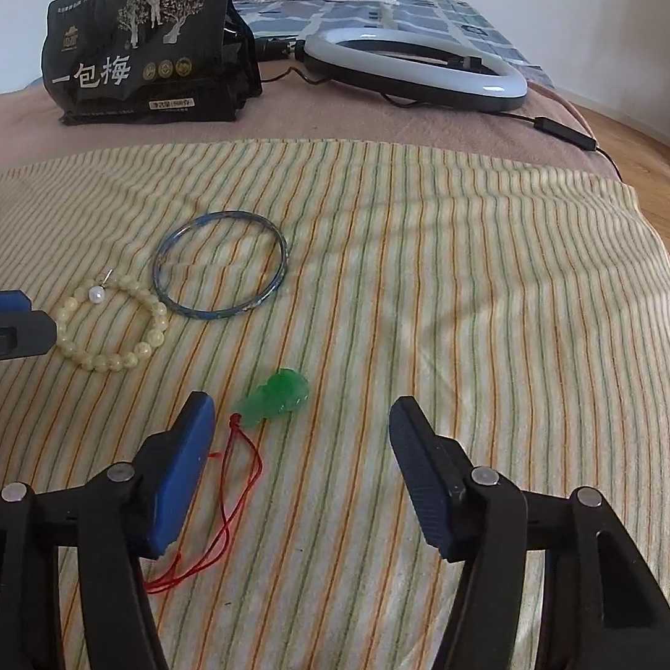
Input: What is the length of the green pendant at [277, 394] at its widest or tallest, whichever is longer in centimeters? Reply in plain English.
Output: close to 3.0 cm
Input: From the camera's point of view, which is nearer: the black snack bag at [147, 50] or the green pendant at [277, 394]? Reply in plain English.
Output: The green pendant, I think.
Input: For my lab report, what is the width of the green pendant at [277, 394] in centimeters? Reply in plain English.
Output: Just about 1.6 cm.
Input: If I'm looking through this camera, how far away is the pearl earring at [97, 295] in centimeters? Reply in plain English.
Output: 17.6 cm or so.
